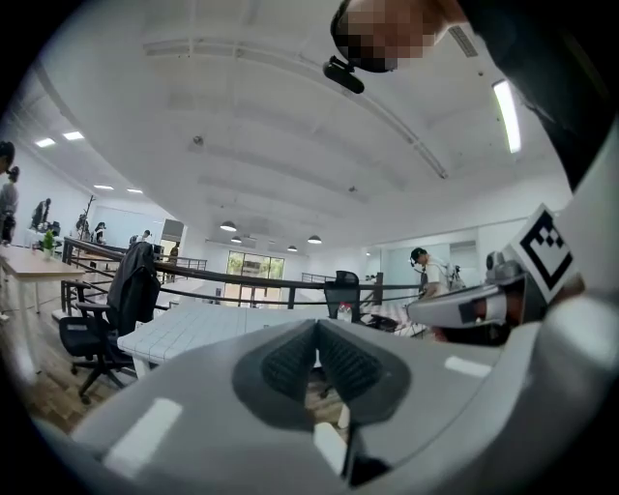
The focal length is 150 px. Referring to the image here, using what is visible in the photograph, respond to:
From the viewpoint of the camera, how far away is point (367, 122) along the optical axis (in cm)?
188.1

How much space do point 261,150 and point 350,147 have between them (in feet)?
6.24

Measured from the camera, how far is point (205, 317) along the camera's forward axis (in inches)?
29.16

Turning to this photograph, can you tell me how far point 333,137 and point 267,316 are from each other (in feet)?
9.91

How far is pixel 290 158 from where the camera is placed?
3.02 meters

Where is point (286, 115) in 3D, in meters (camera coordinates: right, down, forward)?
(-0.437, -2.235, 1.943)

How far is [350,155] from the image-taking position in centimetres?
272.0

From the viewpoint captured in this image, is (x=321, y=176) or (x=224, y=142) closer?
(x=224, y=142)

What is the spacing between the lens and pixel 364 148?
2.49m

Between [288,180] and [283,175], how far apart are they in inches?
8.24

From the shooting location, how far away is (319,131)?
2.26 metres

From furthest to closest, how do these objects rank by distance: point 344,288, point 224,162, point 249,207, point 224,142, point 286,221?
point 286,221, point 249,207, point 224,162, point 224,142, point 344,288

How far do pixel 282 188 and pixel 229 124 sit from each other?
2.26 m

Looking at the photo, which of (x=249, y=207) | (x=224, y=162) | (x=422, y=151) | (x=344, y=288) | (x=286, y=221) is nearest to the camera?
(x=344, y=288)

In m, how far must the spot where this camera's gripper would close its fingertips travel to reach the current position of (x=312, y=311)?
1.31

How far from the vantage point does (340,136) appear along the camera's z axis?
230.6 centimetres

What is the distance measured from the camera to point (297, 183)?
12.706ft

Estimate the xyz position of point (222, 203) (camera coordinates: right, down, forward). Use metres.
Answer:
(-3.277, -1.601, 4.710)

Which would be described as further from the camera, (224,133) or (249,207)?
(249,207)

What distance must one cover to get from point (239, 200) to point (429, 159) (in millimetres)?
5412

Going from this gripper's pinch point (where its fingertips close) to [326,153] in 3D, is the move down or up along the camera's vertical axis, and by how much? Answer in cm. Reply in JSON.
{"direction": "up", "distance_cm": 207.6}

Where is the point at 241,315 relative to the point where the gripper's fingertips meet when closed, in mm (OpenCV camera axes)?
(-518, 438, 813)

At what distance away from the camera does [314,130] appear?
2.23m

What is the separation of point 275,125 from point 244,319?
299.7 cm

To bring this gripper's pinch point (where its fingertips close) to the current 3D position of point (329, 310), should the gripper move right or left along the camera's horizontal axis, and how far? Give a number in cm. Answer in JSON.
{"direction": "right", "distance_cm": 15.6}

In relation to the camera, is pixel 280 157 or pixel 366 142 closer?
pixel 366 142

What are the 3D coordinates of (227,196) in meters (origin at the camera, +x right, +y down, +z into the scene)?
(-2.849, -1.700, 4.339)
